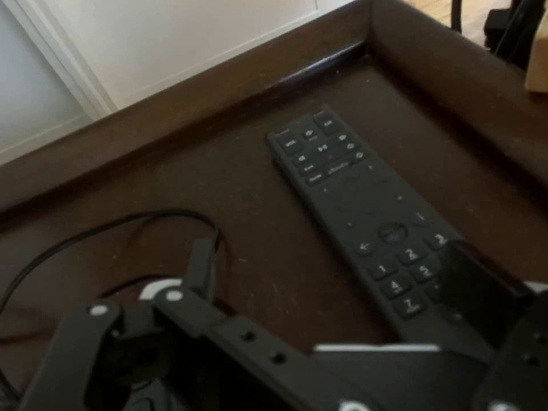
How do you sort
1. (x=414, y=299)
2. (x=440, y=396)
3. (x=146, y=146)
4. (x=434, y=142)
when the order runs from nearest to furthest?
(x=440, y=396), (x=414, y=299), (x=434, y=142), (x=146, y=146)

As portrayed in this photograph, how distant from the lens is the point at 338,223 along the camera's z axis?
20.3cm

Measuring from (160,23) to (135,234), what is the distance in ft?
3.950

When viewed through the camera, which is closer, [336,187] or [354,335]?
[354,335]

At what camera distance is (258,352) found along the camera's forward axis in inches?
3.37

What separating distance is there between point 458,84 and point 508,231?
0.306ft

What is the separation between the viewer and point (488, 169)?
226mm

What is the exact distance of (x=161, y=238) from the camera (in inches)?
10.09

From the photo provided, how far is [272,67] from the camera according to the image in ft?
1.026

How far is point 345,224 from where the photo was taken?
20.2 cm

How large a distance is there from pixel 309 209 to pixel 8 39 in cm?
135.1

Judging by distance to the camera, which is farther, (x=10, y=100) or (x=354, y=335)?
(x=10, y=100)

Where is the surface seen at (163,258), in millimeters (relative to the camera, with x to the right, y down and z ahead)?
(-66, 32, 245)

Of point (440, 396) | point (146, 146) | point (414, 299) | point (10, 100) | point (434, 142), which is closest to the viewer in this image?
point (440, 396)

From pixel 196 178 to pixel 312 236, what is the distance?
0.099 meters

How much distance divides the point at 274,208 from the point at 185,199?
0.211 feet

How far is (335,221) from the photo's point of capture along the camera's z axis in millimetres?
204

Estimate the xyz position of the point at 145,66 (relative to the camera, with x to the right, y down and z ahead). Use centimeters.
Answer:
(-42.2, -45.8, 135.5)

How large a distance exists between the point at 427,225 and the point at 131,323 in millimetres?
133

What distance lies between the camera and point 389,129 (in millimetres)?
265

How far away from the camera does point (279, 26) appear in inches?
56.54

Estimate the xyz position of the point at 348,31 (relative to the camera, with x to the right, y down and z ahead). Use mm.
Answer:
(55, -129, 315)

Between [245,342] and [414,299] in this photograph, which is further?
[414,299]
